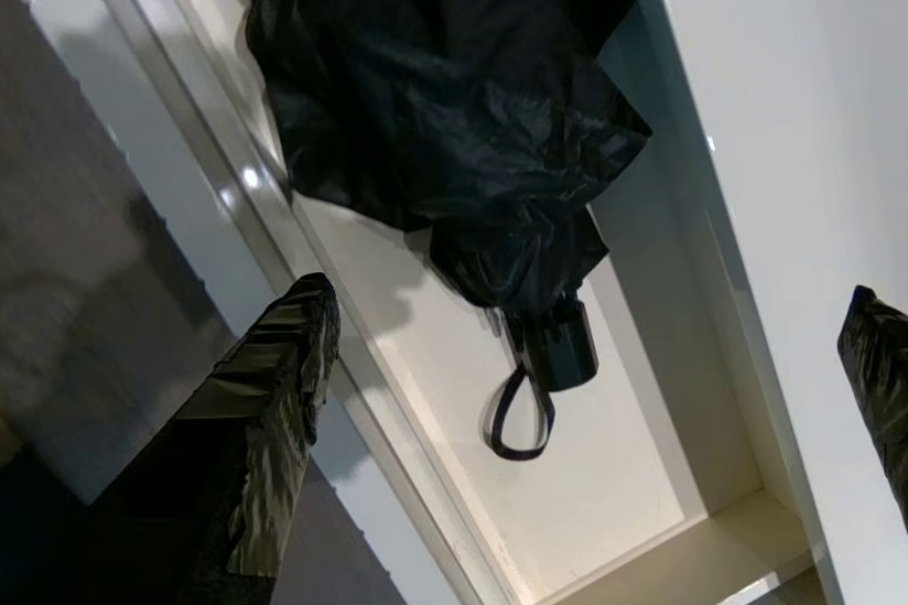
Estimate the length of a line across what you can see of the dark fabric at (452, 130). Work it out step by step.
Physical size ≈ 15.3 cm
Endpoints: (278, 130), (649, 130)
Apparent size = 649 − 278 = 371 px
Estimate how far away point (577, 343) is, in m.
0.359
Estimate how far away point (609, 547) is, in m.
0.449
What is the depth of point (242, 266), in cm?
22.7
